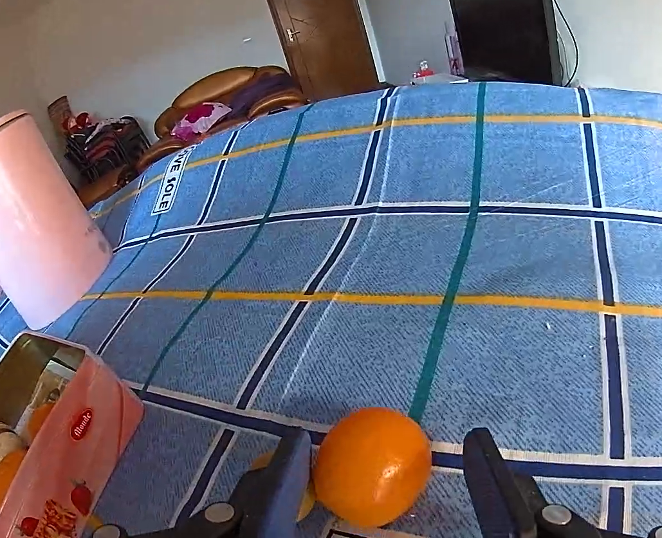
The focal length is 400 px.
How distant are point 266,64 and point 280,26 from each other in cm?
46.0

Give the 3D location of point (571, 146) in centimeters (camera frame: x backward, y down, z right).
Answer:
(-21.9, -8.9, 15.4)

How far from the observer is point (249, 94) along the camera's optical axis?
3.218 metres

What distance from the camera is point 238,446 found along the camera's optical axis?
0.152 meters

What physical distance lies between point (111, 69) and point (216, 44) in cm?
114.9

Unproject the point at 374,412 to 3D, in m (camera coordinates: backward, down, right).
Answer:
(-0.114, 0.043, 0.013)

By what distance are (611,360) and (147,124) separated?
4486mm

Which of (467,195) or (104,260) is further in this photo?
(104,260)

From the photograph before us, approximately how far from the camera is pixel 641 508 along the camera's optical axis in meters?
0.078

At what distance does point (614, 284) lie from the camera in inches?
6.04

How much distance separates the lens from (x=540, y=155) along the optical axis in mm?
227

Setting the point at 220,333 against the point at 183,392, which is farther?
the point at 220,333

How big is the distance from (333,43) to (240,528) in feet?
14.717

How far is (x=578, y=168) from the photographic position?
21.2 cm

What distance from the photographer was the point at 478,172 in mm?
241

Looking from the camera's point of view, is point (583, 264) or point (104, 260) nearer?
point (583, 264)

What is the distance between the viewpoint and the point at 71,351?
0.195m

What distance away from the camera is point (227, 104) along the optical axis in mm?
3281

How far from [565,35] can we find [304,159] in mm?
1421

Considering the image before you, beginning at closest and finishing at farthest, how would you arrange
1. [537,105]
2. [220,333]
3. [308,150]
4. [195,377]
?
[195,377] → [220,333] → [537,105] → [308,150]

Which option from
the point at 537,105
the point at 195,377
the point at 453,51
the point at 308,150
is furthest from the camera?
the point at 453,51

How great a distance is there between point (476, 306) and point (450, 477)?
0.083m

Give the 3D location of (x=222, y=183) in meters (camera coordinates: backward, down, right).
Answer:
(-0.352, -0.081, -0.100)
